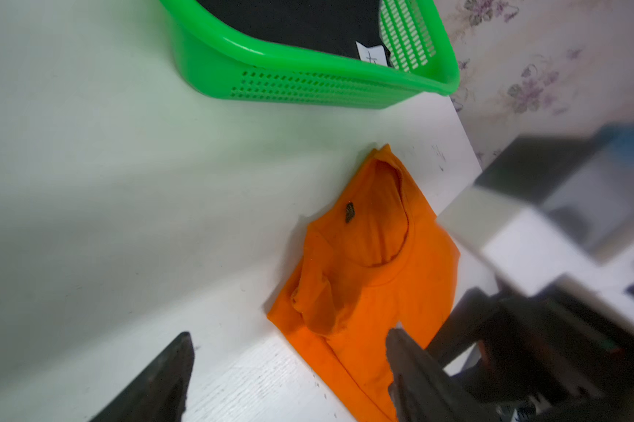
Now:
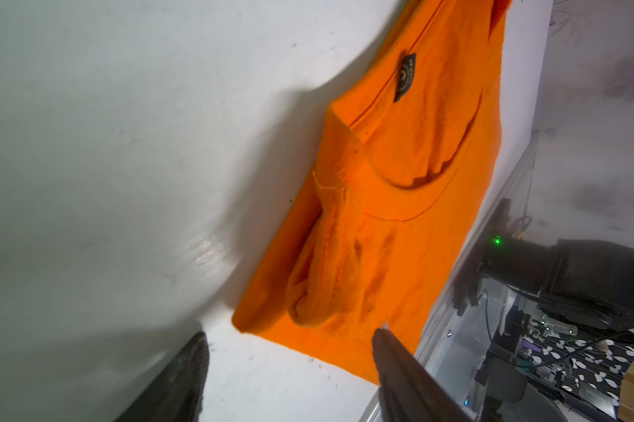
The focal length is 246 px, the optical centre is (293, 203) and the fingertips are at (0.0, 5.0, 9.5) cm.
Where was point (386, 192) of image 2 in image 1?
[352, 268]
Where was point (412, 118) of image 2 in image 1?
[361, 231]
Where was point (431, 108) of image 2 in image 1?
[373, 226]
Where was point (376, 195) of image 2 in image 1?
[344, 264]
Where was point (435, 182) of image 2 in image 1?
[388, 265]
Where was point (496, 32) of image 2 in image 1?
[404, 189]
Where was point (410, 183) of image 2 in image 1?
[369, 265]
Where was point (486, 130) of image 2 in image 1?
[428, 239]
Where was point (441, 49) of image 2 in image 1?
[369, 199]
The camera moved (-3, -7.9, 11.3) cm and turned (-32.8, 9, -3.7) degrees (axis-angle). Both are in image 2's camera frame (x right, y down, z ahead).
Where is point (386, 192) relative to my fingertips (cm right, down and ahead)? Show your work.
Match in image 1: (352, 268)
Lens distortion: small
Corrected for the turn = (352, 268) rotated by (32.8, -9, 3.7) degrees = (312, 125)
Parallax in x = 312 - 386 = -74 px
Pixels from centre = 312 - 293 = 19 px
Depth = (focal length · move right - pixels from centre · move ahead) / parallax = (246 · (-3) - 19 · 11.3) / (-74) = (-738 - 214.7) / (-74) = -952.7 / (-74) = 12.9 cm
Right of the camera = (x - centre x) · depth / focal length = (386 - 293) · 12.9 / 246 = 4.9 cm
Down from the camera = (y - centre y) · depth / focal length = (192 - 203) · 12.9 / 246 = -0.6 cm
From the fingertips = (right, down, depth) - fingertips = (4.9, -0.6, 12.9) - (0.0, 5.0, 9.5) = (4.9, -5.6, 3.4) cm
If I closed now, would that point be between the fingertips? no
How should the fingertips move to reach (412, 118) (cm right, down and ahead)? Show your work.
Match in image 1: (361, 231)
Lens distortion: small
Corrected for the turn = (361, 231) rotated by (32.8, -9, 3.7) degrees = (327, 86)
Parallax in x = 327 - 412 = -85 px
Pixels from centre = 327 - 293 = 34 px
Depth = (focal length · move right - pixels from centre · move ahead) / parallax = (246 · (-3) - 34 · 11.3) / (-85) = (-738 - 384.2) / (-85) = -1122.2 / (-85) = 13.2 cm
Right of the camera ≈ 6.4 cm
Down from the camera ≈ -4.3 cm
From the fingertips = (right, down, depth) - fingertips = (6.4, -4.3, 13.2) - (0.0, 5.0, 9.5) = (6.4, -9.3, 3.7) cm
If I closed now, would that point be between the fingertips? no
